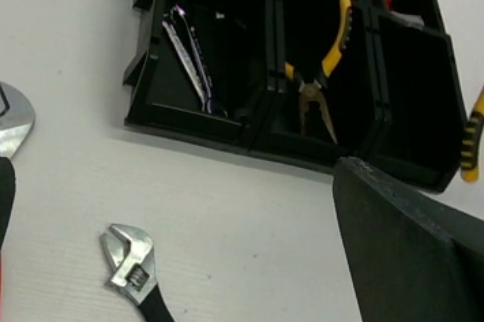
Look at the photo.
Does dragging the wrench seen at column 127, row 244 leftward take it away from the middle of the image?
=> yes
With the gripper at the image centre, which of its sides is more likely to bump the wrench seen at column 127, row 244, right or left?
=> left
